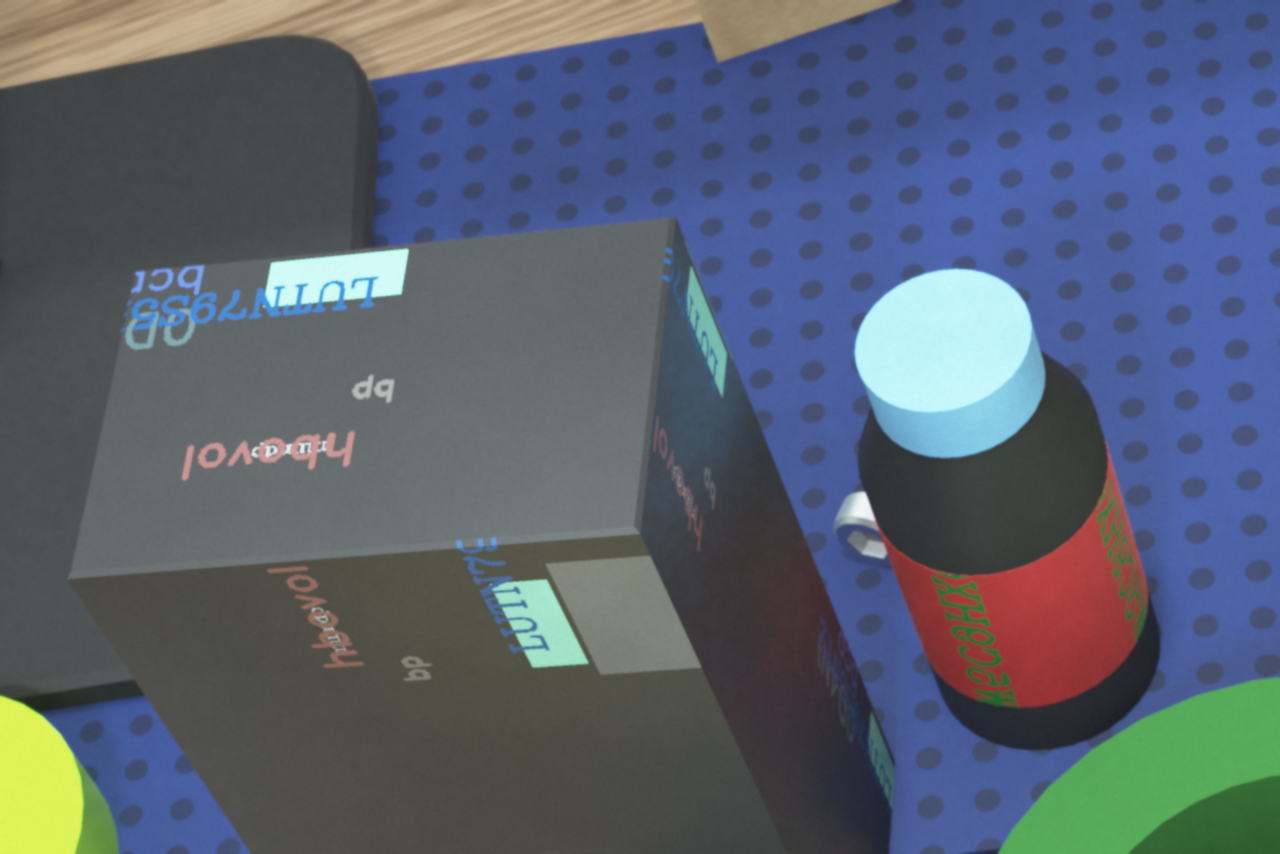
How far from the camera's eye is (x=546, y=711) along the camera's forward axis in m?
0.60

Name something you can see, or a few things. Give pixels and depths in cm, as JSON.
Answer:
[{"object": "bottle", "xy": [1001, 516], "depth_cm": 66.0}]

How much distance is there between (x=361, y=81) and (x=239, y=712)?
26.8cm

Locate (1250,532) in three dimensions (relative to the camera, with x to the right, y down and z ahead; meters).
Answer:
(0.115, 0.020, 0.731)

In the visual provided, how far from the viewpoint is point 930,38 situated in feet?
2.72

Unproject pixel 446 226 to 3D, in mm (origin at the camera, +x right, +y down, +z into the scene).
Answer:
(-41, -43, 832)

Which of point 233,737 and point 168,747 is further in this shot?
point 168,747

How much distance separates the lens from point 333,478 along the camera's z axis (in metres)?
0.58

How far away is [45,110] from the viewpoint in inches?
34.35

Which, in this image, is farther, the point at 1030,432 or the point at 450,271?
the point at 1030,432

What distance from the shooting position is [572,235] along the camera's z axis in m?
0.60

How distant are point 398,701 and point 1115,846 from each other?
0.12m

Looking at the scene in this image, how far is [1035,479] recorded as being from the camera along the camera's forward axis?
65.9 cm

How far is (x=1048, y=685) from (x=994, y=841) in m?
0.03

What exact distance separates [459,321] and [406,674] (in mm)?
55

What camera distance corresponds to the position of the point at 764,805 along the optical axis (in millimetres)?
622

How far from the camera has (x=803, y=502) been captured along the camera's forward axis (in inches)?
30.03

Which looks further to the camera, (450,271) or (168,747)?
(168,747)
